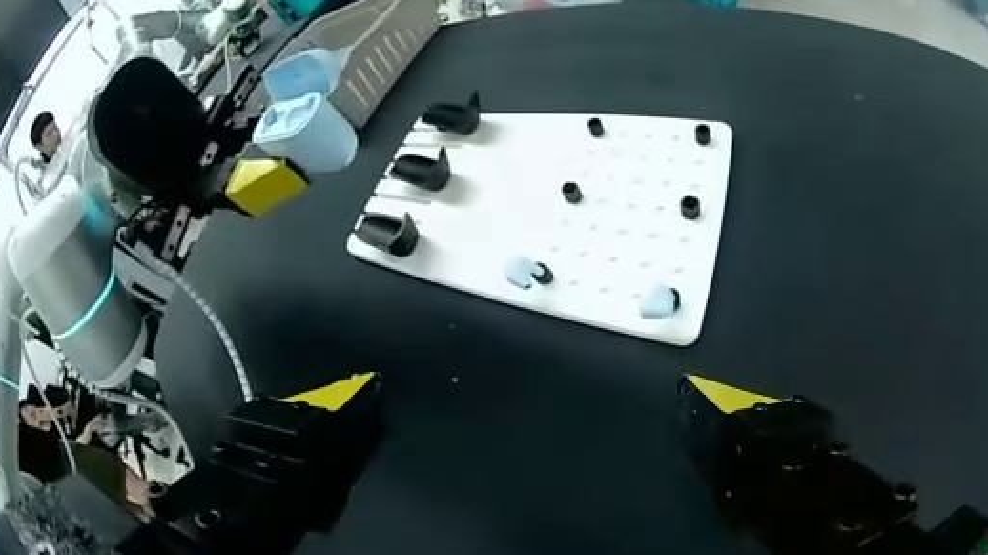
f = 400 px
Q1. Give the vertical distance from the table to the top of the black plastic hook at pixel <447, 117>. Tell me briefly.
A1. Its top is 3 cm up.

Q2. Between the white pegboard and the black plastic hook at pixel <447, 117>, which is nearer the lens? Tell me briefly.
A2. Looks like the white pegboard.

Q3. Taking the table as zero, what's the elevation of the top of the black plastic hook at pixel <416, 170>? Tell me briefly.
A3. It reaches 4 cm.

